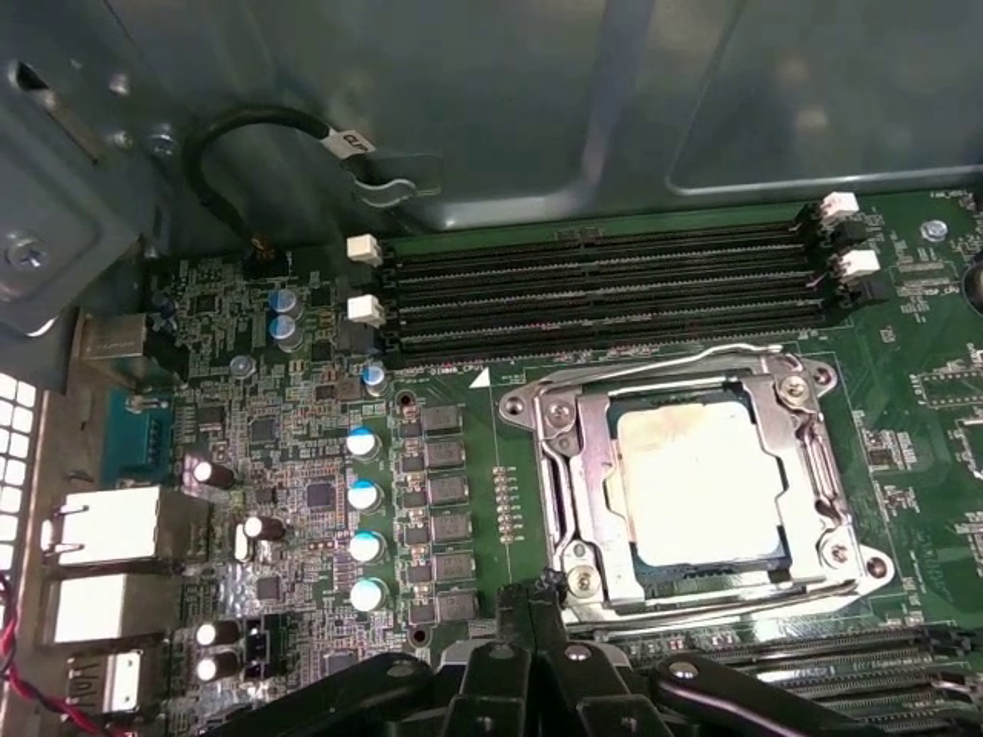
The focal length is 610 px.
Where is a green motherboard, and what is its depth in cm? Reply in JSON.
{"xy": [463, 508], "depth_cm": 17.4}
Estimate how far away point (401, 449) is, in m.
0.18
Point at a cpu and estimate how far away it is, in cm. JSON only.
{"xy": [699, 481], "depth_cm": 16.9}
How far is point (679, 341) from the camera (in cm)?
19.0
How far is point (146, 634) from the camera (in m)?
0.15
